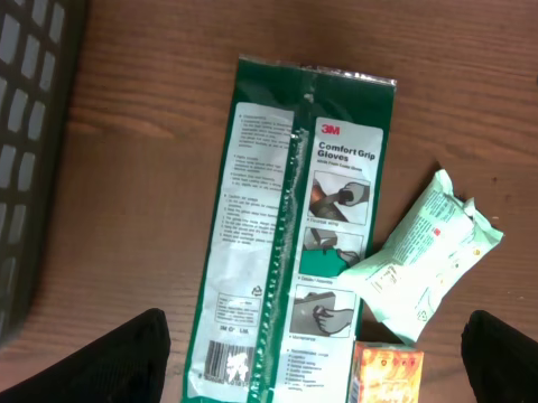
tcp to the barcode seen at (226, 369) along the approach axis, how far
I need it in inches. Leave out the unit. 4.8
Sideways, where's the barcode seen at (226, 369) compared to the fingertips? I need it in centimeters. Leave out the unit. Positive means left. +6.6
